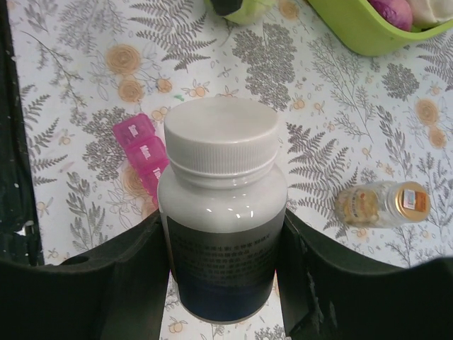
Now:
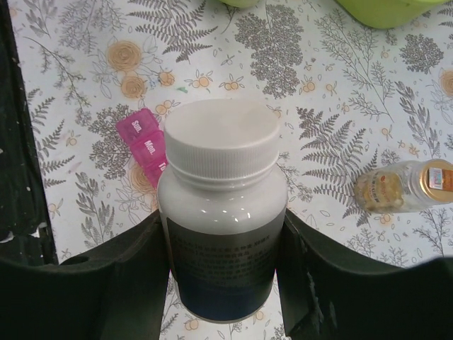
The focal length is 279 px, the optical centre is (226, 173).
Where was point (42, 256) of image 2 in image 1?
[26, 254]
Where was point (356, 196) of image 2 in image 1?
[336, 210]
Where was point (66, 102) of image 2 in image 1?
[62, 100]
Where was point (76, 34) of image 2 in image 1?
[75, 33]
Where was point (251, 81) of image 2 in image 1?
[245, 94]
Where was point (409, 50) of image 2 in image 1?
[390, 78]
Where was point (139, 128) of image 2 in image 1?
[135, 133]
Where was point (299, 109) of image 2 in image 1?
[288, 124]
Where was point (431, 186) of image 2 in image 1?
[405, 206]
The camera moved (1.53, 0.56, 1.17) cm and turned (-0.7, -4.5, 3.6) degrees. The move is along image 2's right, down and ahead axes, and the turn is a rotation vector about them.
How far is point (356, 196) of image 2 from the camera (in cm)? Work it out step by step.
In image 1: (336, 210)
Lens distortion: small
Corrected for the turn = (336, 210) rotated by (0.7, 4.5, -3.6) degrees = (364, 200)
Shift in x = 364 - 356 = 8 px, too small to triangulate
Depth ≈ 31.9 cm
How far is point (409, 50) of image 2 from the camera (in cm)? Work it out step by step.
In image 1: (390, 78)
Lens distortion: small
Corrected for the turn = (390, 78) rotated by (0.7, 4.5, -3.6) degrees = (415, 58)
Shift in y = 58 - 50 = 8 px, too small to triangulate
Depth ≈ 36.9 cm
